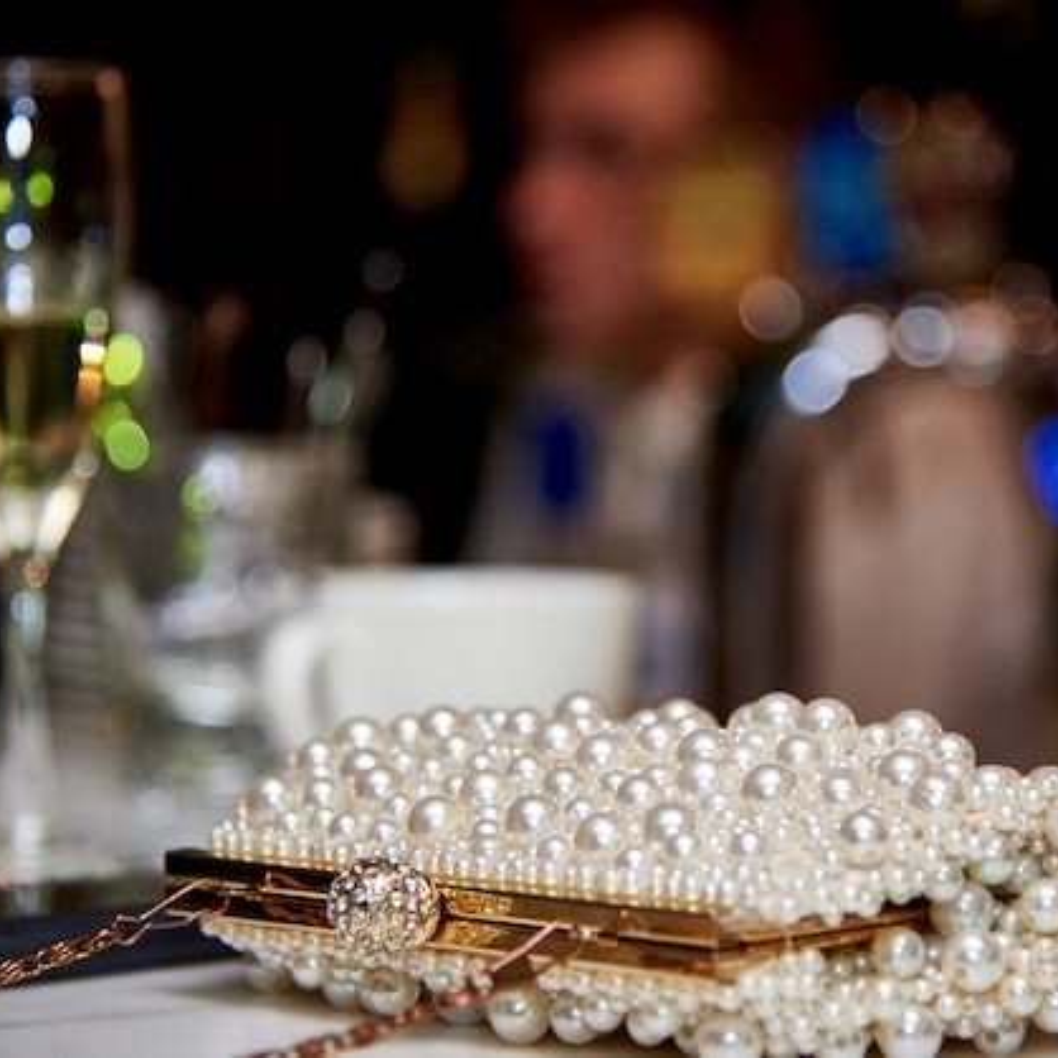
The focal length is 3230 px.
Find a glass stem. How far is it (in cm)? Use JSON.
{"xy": [24, 707], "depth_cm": 88.3}
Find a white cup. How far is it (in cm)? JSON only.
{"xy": [446, 641], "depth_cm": 89.5}
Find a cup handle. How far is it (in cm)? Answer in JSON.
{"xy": [297, 679], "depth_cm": 89.5}
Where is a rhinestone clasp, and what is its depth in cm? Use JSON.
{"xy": [383, 907], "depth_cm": 66.4}
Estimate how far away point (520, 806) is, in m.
0.663
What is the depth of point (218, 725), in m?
1.005
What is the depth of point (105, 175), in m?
0.868
